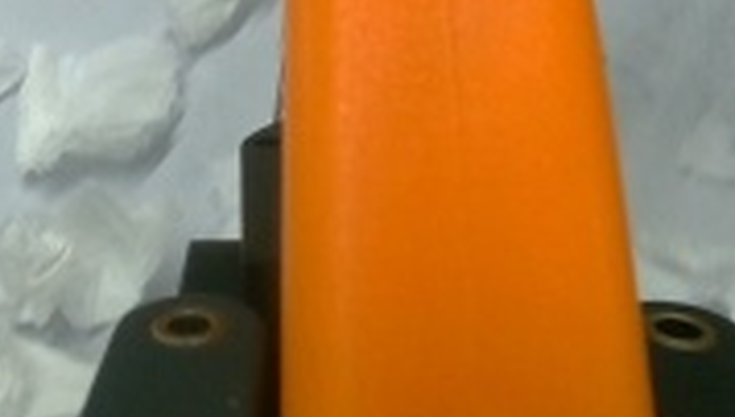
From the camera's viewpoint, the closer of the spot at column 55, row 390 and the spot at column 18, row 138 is the spot at column 55, row 390.
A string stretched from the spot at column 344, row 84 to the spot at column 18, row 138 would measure 19.0 cm.
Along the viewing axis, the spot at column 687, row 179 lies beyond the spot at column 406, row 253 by 17.3 cm.
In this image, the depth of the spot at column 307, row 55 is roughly 8.0 cm.
